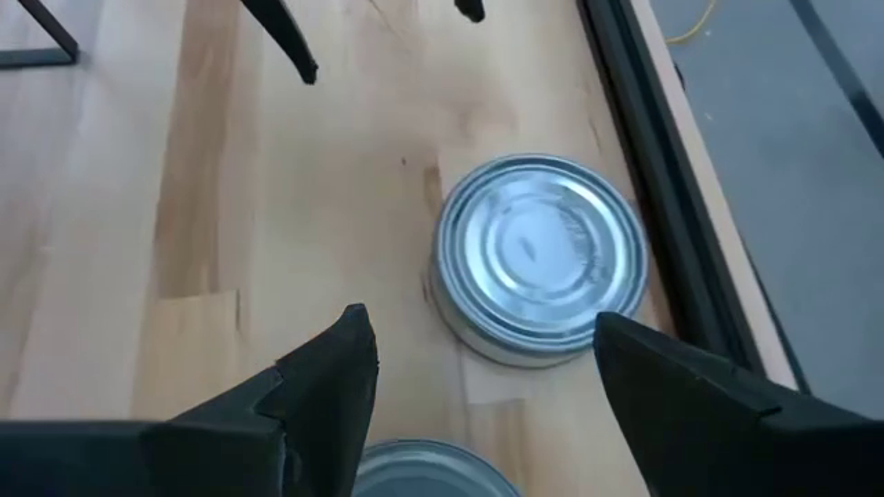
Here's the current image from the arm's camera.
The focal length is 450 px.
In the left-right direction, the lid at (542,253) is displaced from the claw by 1.0 inches right.
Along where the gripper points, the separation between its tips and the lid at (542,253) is 2.5 inches.
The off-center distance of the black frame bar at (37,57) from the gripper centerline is 8.8 inches left.
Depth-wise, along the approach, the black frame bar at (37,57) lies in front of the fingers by 6.1 inches.
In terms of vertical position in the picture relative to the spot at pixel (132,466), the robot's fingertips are further up.
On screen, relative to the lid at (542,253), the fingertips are lower.
